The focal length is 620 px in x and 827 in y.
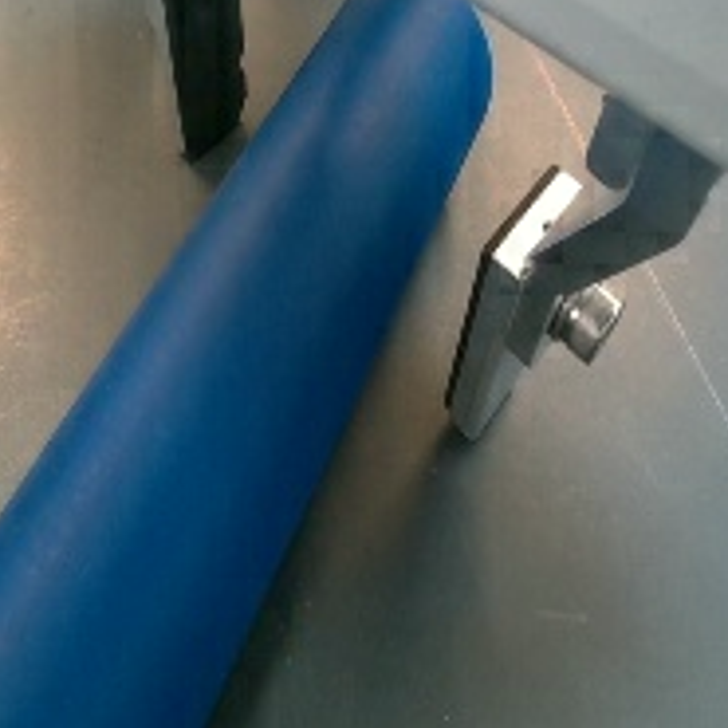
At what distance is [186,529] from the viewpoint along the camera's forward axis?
0.084 metres

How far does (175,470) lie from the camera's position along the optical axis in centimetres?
8.5

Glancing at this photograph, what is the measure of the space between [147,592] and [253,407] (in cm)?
2.5

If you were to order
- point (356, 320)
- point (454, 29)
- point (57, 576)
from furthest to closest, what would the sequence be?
point (454, 29)
point (356, 320)
point (57, 576)

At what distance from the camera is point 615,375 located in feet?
0.473

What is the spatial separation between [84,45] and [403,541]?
148 millimetres

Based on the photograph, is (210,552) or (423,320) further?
(423,320)

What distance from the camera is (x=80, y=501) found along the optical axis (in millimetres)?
81

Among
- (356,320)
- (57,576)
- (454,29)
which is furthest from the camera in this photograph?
(454,29)

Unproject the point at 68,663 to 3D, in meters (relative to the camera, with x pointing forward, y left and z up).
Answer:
(0.074, 0.037, -0.028)

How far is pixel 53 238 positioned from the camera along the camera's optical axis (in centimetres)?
14.8

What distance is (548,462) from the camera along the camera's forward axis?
134 mm

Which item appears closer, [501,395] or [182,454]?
[182,454]

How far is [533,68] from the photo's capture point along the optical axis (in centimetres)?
18.7

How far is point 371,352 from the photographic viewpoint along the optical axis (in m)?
0.114

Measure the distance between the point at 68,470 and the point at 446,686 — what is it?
7.2 centimetres

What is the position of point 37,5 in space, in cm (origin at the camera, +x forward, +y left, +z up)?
(18.6, 10.5, 8.7)

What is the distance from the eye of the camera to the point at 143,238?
0.150 metres

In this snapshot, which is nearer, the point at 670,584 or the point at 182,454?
the point at 182,454

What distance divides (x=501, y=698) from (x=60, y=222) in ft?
0.430

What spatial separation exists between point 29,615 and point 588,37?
0.083 m

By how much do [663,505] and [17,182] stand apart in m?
0.166

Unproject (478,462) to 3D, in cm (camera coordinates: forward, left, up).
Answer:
(13.2, -2.4, -1.5)
